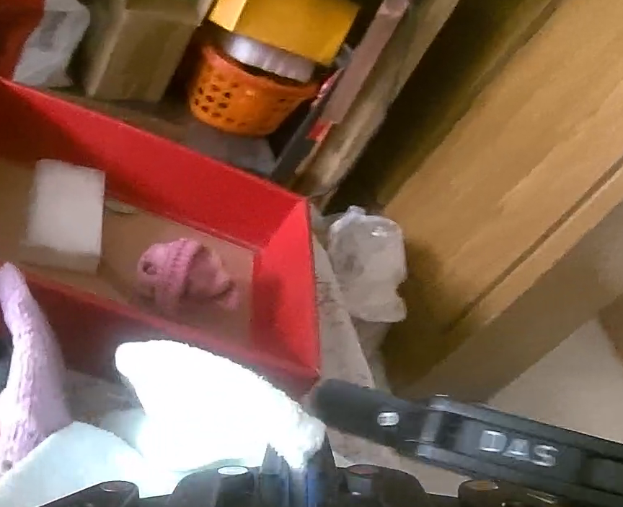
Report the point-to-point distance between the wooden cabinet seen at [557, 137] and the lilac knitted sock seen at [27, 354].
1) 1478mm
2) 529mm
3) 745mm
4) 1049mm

3) 745mm

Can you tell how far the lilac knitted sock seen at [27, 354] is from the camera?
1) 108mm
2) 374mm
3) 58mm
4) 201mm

4) 201mm

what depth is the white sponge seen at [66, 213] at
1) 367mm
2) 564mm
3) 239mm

1) 367mm

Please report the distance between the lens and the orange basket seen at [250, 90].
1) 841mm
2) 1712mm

1) 841mm

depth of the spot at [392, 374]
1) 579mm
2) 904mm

2) 904mm

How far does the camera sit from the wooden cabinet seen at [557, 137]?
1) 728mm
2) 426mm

1) 728mm

